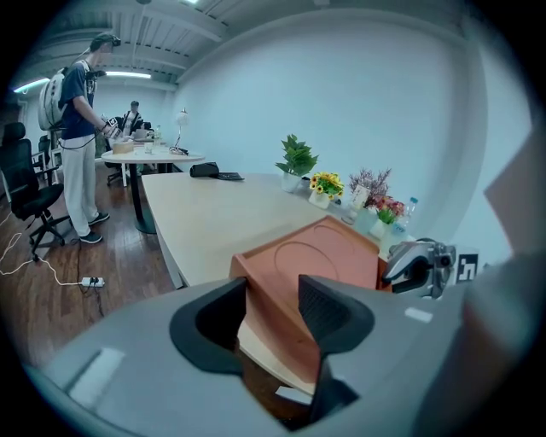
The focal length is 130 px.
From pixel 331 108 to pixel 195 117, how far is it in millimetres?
2591

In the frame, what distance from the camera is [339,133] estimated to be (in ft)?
2.82

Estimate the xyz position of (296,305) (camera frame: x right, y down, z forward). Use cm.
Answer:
(2.0, 7.6, 9.6)

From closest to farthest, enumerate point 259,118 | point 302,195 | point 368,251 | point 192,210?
point 368,251
point 192,210
point 302,195
point 259,118

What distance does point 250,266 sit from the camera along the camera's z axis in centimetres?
10.6

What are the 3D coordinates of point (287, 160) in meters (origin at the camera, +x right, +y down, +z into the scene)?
(0.085, -0.315, 0.684)

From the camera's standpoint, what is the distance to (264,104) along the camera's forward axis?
3.825ft

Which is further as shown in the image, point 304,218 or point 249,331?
point 304,218

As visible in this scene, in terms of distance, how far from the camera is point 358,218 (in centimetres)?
44.2

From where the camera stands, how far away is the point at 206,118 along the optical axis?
5.842 ft

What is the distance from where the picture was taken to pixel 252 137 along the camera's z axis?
1.35 meters

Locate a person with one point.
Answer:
(81, 129)

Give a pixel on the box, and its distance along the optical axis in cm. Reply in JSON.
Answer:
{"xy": [307, 260], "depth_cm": 14.8}

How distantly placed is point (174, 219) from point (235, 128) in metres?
1.73

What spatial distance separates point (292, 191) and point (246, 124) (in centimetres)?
127.4

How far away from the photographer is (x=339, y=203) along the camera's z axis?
0.78 meters

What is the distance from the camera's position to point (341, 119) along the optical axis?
32.05 inches

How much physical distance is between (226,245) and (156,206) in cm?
21.8

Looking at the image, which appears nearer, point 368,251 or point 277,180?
point 368,251
